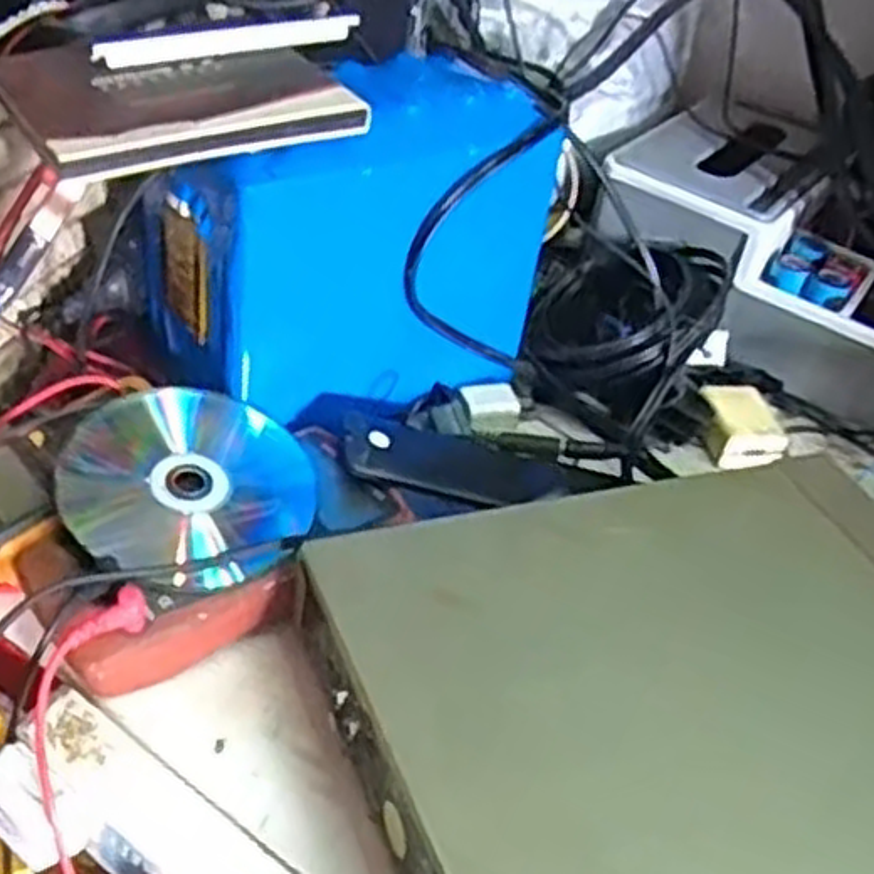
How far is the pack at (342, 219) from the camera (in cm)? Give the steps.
Opposite edges: (141, 221), (548, 221)
Actual span ≈ 21.2 cm
Span in pixels = 548 − 141 = 407 px
Focal length ≈ 1080 px
Depth = focal length × actual span ÷ span in pixels = 1080 × 21.2 ÷ 407 = 56.3 cm
